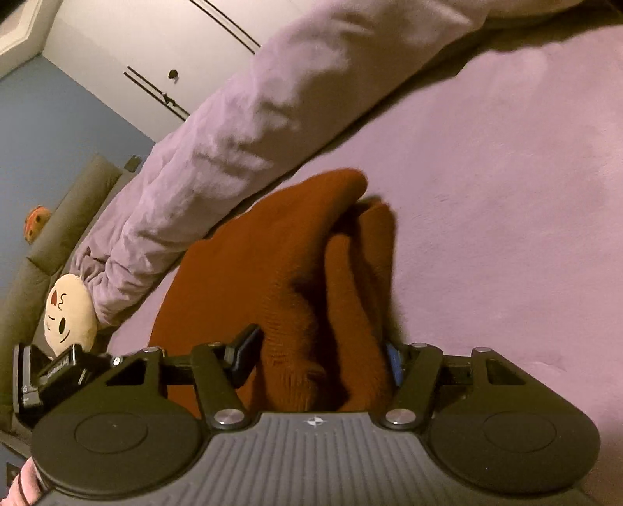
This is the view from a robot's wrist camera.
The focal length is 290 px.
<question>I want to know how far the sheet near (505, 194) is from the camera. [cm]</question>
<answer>12.7 cm.</answer>
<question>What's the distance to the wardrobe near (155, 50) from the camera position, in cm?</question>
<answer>145.2 cm.</answer>
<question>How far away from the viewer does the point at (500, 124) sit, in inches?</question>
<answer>5.8 in.</answer>
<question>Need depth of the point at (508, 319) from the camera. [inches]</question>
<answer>4.0 in.</answer>
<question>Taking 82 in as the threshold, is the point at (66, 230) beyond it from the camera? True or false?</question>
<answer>False.</answer>
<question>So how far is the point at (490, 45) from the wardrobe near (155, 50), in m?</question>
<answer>2.283 m.</answer>
